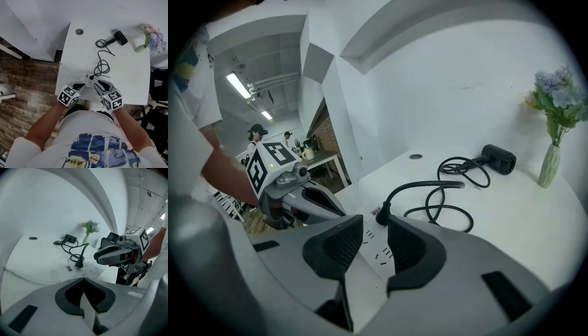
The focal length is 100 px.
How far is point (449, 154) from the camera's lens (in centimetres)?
41.0

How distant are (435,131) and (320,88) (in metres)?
1.47

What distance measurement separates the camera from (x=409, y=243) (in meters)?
0.07

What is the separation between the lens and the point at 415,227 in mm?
76

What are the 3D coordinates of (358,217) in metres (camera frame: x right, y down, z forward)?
(-0.021, 0.054, 0.097)

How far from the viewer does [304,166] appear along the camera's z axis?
16.5 centimetres

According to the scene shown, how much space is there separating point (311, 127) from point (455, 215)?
3688mm

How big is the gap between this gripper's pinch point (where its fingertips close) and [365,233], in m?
0.08

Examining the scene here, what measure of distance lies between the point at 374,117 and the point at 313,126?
294.8 cm

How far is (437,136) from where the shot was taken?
442 mm

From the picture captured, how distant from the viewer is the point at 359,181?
38.1 centimetres

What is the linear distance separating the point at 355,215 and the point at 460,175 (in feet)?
1.08

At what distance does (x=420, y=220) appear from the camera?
17.4 cm

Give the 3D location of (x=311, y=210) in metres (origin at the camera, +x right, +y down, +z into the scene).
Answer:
(-0.101, 0.068, 0.126)

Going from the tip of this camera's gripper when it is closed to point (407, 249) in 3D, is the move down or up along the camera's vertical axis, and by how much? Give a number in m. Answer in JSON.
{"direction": "down", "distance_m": 0.019}

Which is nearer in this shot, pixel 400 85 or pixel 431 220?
pixel 431 220

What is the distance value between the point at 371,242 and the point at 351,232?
0.08 meters

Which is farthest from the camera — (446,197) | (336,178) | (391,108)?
(336,178)

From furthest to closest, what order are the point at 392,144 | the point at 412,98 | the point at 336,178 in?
the point at 336,178 → the point at 392,144 → the point at 412,98

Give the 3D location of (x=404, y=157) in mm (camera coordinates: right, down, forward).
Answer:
(135, -42, 497)

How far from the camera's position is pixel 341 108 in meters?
0.64

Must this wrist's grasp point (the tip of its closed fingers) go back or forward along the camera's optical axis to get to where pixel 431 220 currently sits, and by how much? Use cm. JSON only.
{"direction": "forward", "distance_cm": 4.7}

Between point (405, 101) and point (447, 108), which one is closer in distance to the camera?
point (447, 108)

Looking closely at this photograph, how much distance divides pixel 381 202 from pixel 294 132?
19.635 feet

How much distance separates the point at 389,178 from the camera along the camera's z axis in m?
0.35

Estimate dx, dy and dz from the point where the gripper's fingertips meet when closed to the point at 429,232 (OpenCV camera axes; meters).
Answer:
(0.047, -0.001, -0.042)

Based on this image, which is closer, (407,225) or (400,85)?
(407,225)
